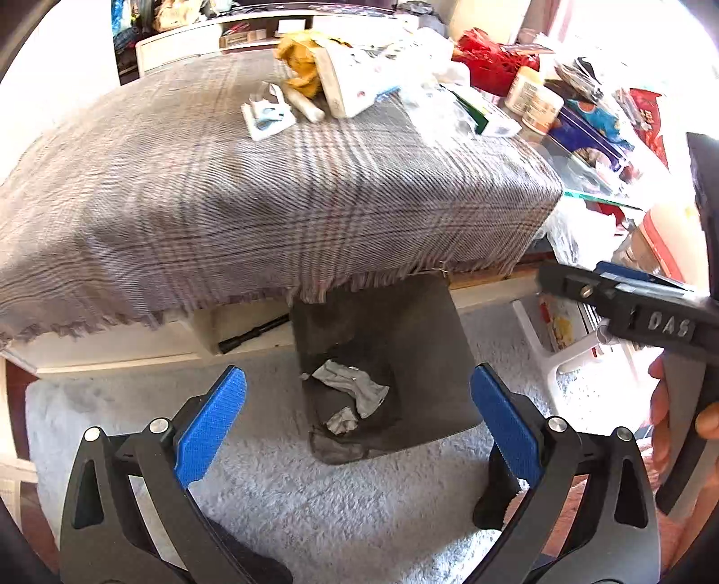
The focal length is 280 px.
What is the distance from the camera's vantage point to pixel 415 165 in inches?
7.61

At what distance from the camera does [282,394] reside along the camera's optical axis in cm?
44.6

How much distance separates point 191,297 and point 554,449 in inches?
10.89

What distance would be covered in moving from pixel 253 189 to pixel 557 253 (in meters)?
0.47

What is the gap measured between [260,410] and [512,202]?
47.9cm

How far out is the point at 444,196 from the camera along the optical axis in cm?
20.9

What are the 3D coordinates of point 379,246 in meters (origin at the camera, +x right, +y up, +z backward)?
(0.017, 0.040, -0.252)

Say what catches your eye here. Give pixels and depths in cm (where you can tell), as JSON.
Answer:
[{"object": "grey carpet", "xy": [292, 494], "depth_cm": 36.1}, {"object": "red bag", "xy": [490, 56]}, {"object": "paper roll", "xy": [308, 108], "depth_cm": 20.8}, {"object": "white bag", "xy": [355, 79], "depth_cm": 18.3}, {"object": "white plastic package", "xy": [268, 115], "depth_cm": 18.6}, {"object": "dark bin", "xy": [405, 315], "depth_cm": 32.5}]

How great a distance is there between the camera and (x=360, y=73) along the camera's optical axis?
0.593 feet

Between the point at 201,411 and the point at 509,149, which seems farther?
the point at 509,149

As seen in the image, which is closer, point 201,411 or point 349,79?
point 201,411

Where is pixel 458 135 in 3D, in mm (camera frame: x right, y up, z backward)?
(102, 160, -244)

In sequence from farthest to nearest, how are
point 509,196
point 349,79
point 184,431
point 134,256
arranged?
point 509,196, point 349,79, point 134,256, point 184,431

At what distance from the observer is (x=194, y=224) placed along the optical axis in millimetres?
160

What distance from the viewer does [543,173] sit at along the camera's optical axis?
0.24 metres

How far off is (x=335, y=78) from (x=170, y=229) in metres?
0.18

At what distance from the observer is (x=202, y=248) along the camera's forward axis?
7.08 inches

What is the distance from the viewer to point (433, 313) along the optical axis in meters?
0.32
